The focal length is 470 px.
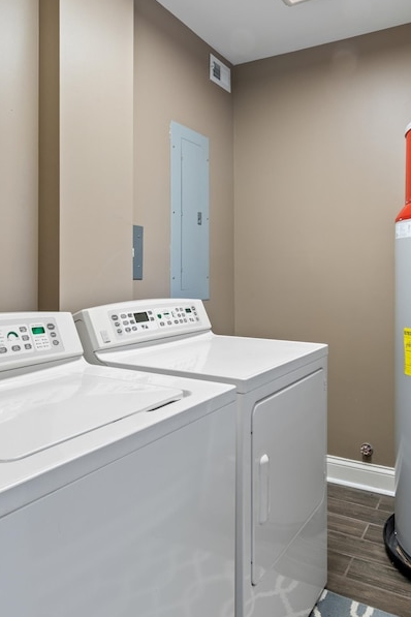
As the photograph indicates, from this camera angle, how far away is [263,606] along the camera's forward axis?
1360mm

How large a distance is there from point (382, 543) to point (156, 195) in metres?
1.93

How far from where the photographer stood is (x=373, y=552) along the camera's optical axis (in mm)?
2090

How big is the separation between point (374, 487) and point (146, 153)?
85.1 inches

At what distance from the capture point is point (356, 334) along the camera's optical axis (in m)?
2.65

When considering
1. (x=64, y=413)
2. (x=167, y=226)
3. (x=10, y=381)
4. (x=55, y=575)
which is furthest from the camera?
(x=167, y=226)

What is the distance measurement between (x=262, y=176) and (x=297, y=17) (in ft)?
2.96

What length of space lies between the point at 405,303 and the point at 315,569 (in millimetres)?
1066

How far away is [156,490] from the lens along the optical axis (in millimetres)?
906

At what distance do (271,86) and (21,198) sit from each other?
1.87 meters

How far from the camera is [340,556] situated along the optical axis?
2.08m

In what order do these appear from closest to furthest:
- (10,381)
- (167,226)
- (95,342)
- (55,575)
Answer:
(55,575) → (10,381) → (95,342) → (167,226)

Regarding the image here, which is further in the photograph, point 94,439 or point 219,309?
point 219,309

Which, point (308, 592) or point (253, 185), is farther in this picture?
point (253, 185)

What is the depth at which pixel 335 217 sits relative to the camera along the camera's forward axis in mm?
2673

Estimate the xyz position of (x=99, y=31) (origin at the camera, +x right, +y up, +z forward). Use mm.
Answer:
(-416, 1094, 1777)

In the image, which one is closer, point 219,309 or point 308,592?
point 308,592

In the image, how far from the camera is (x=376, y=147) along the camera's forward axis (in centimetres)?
251

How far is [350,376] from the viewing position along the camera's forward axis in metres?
2.68

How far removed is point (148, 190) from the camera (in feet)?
7.37

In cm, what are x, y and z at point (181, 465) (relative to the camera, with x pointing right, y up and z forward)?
(-5, -32, 98)

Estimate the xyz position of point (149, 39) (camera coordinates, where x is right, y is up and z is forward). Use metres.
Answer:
(-0.27, 1.32, 2.20)

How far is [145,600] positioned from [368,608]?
1250 mm
